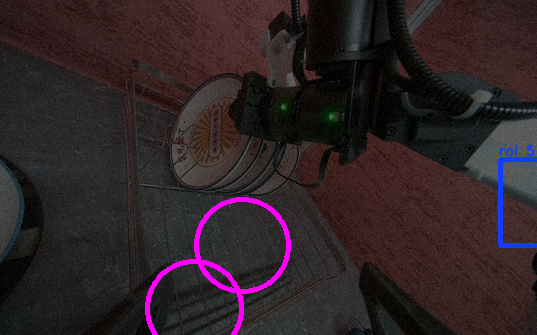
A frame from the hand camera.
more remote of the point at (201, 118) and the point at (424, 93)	the point at (201, 118)
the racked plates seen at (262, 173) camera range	0.316 m
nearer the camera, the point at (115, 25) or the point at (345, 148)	the point at (345, 148)
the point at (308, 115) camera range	0.175 m
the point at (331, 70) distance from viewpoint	0.162 m
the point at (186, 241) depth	0.288 m
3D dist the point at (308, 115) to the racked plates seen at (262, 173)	0.159 m
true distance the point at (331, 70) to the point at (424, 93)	0.069 m
